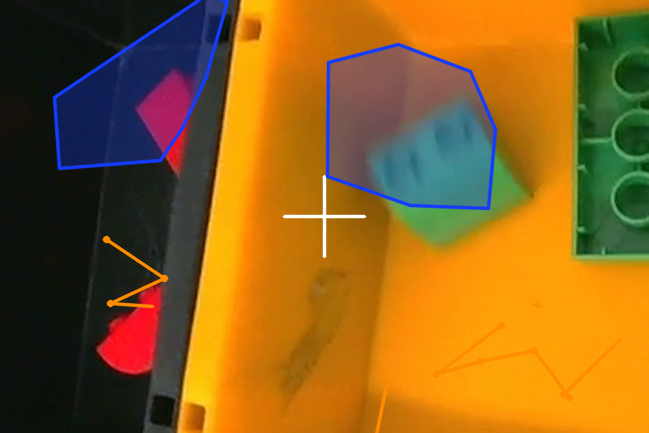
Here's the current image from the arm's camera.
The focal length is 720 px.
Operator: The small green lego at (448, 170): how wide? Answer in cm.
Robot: 3.4 centimetres
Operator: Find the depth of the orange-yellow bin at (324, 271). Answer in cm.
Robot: 19.6 centimetres
